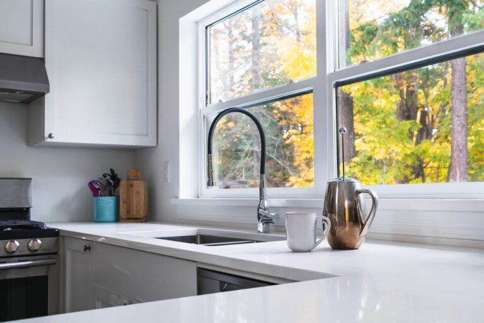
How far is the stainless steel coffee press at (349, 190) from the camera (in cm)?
152.9
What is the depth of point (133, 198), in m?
3.084
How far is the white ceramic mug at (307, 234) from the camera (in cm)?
147.5
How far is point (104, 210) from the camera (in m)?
3.088
